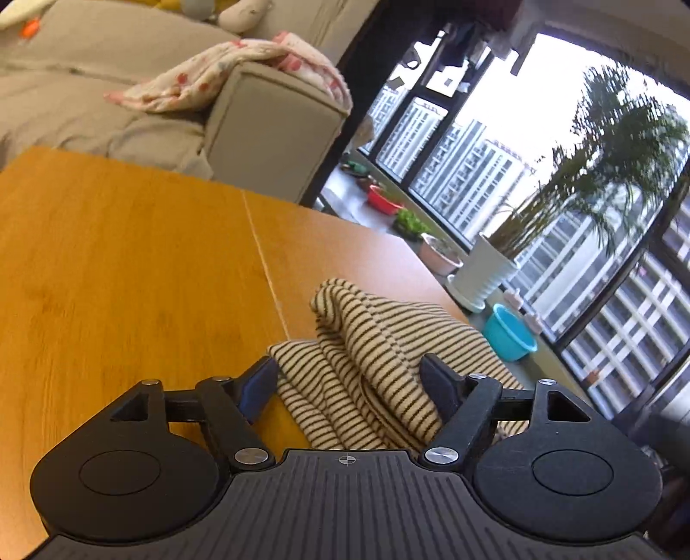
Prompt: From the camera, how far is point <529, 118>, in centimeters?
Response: 193.8 centimeters

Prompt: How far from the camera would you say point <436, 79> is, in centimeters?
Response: 266.4 centimeters

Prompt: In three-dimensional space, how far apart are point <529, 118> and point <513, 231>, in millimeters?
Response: 1066 millimeters

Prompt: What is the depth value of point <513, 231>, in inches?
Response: 67.5 inches

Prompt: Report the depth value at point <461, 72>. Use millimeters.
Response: 2399 millimeters

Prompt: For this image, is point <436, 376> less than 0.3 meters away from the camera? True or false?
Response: true

